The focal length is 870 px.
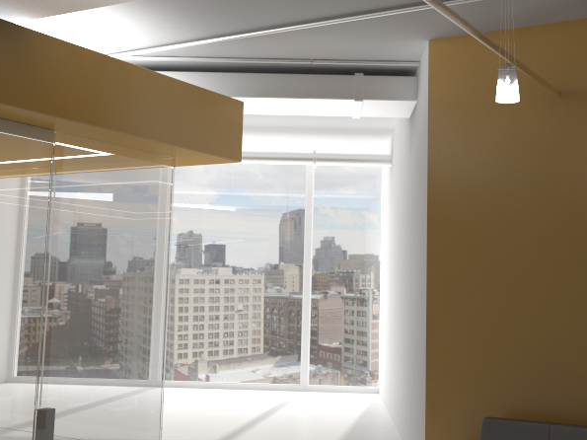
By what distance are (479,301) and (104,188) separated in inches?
152

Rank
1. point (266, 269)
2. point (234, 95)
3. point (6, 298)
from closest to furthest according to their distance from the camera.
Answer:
1. point (6, 298)
2. point (234, 95)
3. point (266, 269)

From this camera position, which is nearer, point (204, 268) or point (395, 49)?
point (395, 49)

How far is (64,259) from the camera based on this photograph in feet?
27.3

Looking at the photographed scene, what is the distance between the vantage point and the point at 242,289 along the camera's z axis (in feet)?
55.8

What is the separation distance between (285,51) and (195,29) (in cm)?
119

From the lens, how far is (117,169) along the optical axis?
29.3 feet

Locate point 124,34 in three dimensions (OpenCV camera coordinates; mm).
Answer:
(-1786, -1970, 9202)

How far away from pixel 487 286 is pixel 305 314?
8609mm

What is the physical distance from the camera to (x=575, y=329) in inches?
316

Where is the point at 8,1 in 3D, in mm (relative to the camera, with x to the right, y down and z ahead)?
(-2242, -1719, 6837)

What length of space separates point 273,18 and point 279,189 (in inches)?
344

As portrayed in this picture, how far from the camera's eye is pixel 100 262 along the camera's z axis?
343 inches

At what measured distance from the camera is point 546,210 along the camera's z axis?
27.1 feet

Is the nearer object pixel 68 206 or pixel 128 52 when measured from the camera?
pixel 68 206

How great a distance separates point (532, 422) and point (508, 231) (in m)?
1.79

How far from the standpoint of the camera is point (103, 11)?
27.7 feet

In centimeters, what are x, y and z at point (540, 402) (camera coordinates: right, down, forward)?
(228, 168, 815)

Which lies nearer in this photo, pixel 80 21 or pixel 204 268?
pixel 80 21

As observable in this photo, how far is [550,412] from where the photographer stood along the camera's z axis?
26.5 feet

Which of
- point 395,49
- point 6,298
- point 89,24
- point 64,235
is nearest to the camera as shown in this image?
point 6,298

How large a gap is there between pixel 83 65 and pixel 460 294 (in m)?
4.20

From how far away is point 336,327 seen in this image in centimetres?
1687
